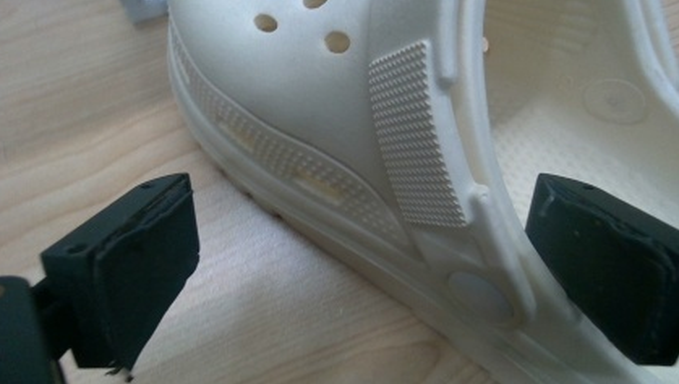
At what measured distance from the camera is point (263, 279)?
0.137m

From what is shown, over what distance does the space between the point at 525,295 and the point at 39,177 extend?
0.606ft

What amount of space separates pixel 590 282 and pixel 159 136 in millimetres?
165

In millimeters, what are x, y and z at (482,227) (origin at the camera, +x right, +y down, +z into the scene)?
(28, 7, 68)

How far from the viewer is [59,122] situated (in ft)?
0.518

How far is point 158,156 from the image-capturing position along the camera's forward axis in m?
0.155

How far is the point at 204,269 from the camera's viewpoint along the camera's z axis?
13.7 cm

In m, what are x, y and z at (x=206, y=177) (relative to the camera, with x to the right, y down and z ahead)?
(-0.058, -0.006, 0.152)

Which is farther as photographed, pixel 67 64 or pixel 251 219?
pixel 67 64

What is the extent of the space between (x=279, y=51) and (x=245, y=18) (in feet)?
0.050

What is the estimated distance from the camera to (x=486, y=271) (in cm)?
7.6

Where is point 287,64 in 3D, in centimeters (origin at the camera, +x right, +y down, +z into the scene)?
(-1.4, -3.5, 9.6)

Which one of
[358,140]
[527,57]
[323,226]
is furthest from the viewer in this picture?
[527,57]

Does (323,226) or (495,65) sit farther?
(495,65)

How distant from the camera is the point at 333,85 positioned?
0.091m

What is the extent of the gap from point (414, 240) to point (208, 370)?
3.47 inches

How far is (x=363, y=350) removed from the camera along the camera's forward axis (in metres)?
0.129

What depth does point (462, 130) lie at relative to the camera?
63 mm

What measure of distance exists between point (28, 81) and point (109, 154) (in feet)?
0.197

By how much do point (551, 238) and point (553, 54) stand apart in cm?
12.0

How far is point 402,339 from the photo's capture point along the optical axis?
0.431 ft

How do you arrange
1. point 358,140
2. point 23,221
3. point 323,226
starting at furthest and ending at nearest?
point 23,221, point 323,226, point 358,140

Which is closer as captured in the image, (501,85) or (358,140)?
(358,140)
